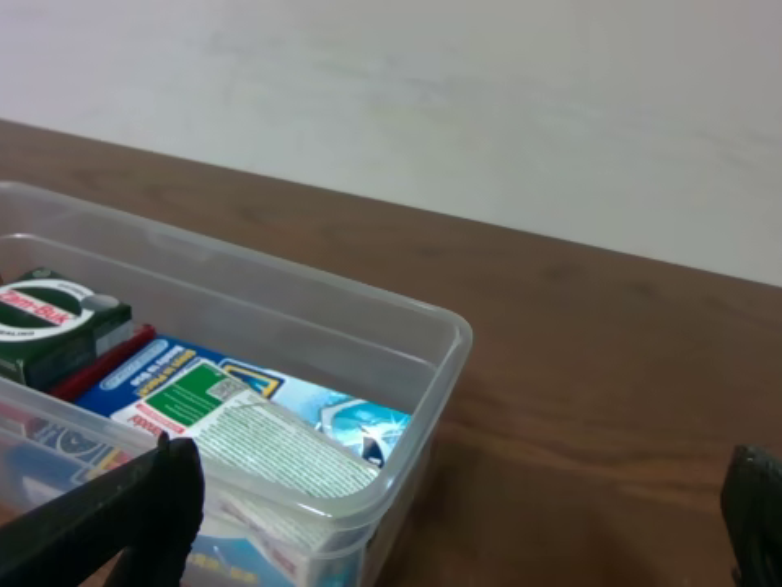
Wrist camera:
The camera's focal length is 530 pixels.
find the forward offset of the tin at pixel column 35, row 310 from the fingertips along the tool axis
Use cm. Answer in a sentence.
The tin at pixel column 35, row 310 is 16.0cm ahead.
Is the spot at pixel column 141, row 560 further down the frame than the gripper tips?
Yes.
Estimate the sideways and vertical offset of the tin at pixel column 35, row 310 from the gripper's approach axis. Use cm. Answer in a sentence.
Shift 21.4cm to the left and 4.6cm down.
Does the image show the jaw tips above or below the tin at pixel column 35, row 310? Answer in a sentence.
In the image, the jaw tips are below the tin at pixel column 35, row 310.
